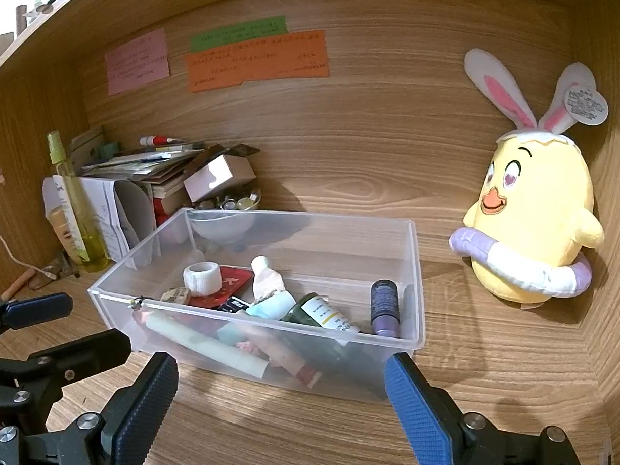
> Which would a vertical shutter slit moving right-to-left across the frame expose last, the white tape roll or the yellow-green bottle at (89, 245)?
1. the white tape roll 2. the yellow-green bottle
2. the yellow-green bottle
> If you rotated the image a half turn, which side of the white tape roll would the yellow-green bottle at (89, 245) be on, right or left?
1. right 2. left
1. right
